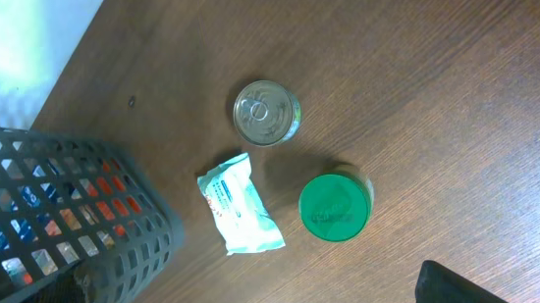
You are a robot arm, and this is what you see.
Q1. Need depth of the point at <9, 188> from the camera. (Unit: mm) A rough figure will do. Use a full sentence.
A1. From where the picture was taken, the point at <9, 188> is about 292mm away.

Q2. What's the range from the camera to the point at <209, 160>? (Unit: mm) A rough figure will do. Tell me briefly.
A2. The point at <209, 160> sits 437mm from the camera.

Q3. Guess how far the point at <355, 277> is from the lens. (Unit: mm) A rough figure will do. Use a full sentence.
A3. Along the camera's viewing axis, the point at <355, 277> is 379mm out.

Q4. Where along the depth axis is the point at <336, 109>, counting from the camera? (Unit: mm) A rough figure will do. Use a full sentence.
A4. Seen from the camera, the point at <336, 109> lies at a depth of 372mm.

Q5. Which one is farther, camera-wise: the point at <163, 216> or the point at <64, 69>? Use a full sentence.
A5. Of the pair the point at <163, 216> and the point at <64, 69>, the one farther out is the point at <64, 69>.

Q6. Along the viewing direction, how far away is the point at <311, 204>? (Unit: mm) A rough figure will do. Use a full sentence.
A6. Relative to the camera, the point at <311, 204> sits at a depth of 306mm.

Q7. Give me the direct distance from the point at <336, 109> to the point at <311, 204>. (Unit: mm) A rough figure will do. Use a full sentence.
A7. A string stretched from the point at <336, 109> to the point at <311, 204> would measure 125mm.

